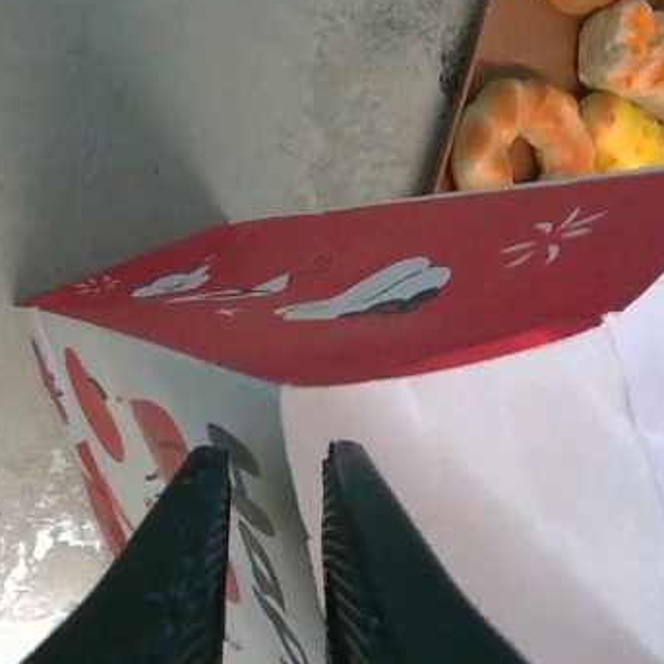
Prompt: What forward advance puts the fingertips level with the pastry at pixel <527, 109>, in cm?
Response: 34.4 centimeters

Prompt: How far is the paper bag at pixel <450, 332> from where the fingertips are, in cm?
Response: 3.6 centimeters

Prompt: The pastry at pixel <527, 109> - right of the hand or not?
Response: yes

